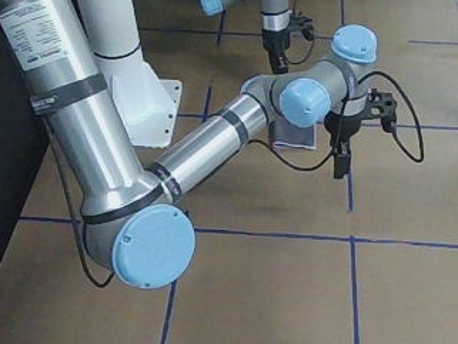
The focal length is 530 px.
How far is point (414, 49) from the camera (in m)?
1.67
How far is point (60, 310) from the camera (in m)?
1.13
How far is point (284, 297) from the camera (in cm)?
114.8
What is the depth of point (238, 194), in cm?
131.5
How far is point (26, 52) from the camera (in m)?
0.60
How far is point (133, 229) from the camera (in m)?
0.66
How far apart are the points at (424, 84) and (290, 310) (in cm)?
87.1
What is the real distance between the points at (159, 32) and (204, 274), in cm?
94.5
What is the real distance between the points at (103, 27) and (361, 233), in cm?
76.3
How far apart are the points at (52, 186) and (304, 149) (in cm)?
65.6
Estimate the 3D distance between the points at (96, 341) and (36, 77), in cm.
61.6
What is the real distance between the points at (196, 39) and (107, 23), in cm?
54.1
